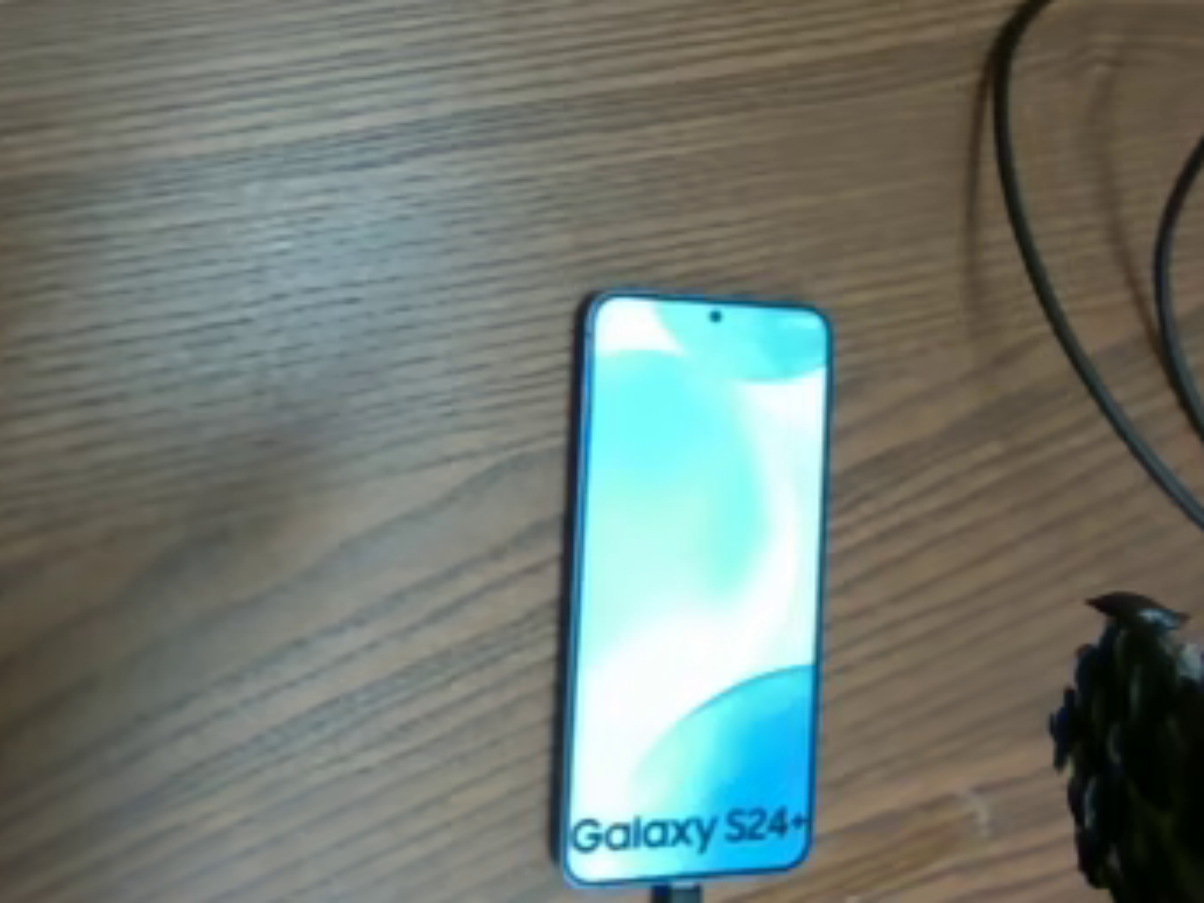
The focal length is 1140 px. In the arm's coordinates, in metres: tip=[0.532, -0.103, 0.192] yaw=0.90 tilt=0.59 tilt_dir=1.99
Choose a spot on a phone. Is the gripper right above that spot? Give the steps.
Phone: pixel (705, 379)
Where the gripper would land: (212, 470)
Error right in the image ≈ 0.131 m
Error up in the image ≈ 0.023 m
Image right, in the arm's axes = (cos(yaw), sin(yaw)) = (cos(0.90), sin(0.90)) = (0.622, 0.783)
Image up, in the arm's axes = (-sin(yaw), cos(yaw)) = (-0.783, 0.622)
Move = error right · image right + error up · image up = 0.131 · (0.622, 0.783) + 0.023 · (-0.783, 0.622) = (0.063, 0.117) m
New position = tip + move = (0.532, -0.103) + (0.063, 0.117) = (0.595, 0.014) m
Distance to move = √(0.063² + 0.117²) = 0.133 m
Lined up (within 0.02 m)? 0.133 ≥ 0.02, so no
